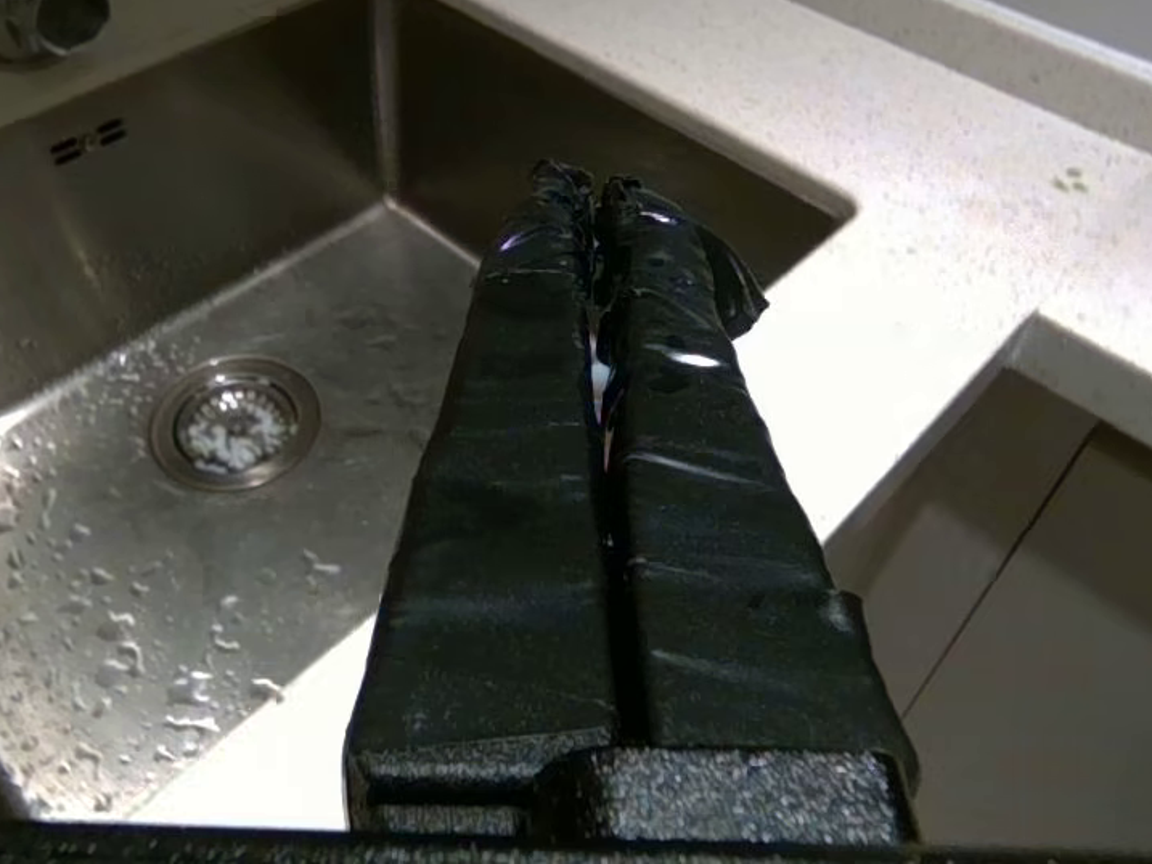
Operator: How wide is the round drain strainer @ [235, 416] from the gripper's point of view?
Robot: It measures about 11.2cm.
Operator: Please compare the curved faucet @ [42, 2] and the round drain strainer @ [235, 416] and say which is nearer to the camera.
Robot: I'd say the curved faucet.
